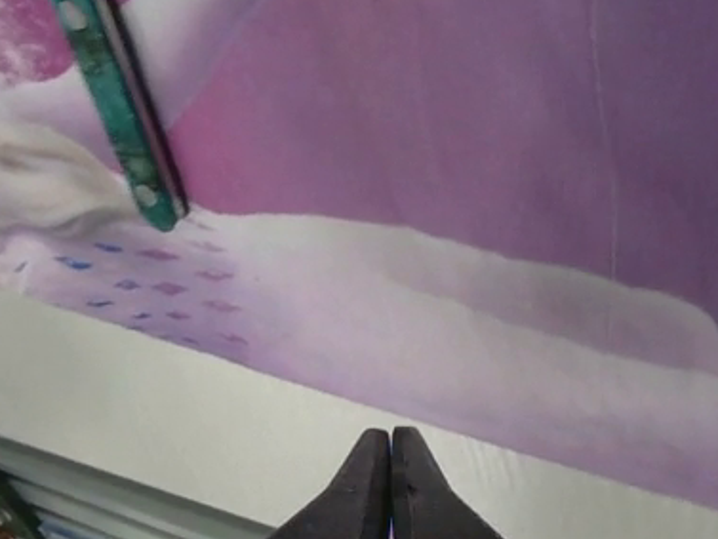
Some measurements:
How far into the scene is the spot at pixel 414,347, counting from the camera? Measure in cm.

Approx. 19 cm.

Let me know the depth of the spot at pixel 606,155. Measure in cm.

Approx. 13 cm.

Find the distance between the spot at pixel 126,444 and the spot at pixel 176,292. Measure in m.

Approx. 0.13 m.

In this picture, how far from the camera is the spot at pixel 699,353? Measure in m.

Approx. 0.14 m.

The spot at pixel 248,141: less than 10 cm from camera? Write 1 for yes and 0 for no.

0

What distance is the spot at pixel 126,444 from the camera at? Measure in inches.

Approx. 13 in.

